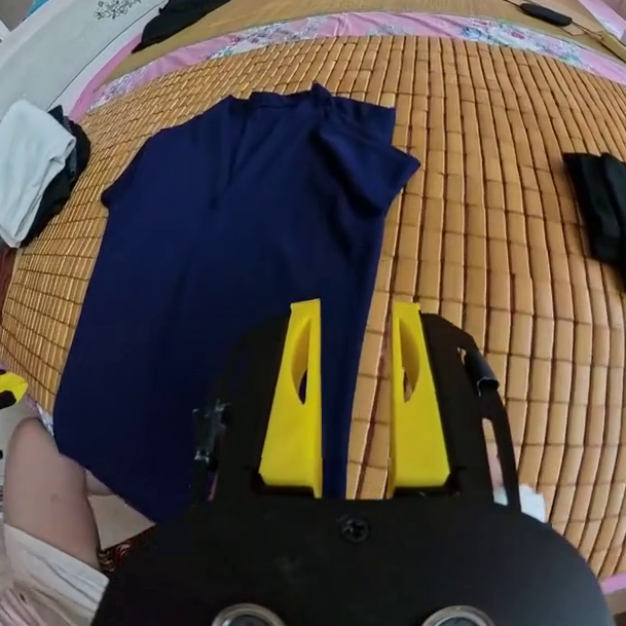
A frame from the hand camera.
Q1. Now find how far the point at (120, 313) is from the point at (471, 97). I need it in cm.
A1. about 58.3 cm

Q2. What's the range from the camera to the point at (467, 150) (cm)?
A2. about 28.3 cm

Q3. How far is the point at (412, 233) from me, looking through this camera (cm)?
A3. about 27.4 cm

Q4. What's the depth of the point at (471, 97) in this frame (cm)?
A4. about 30.4 cm

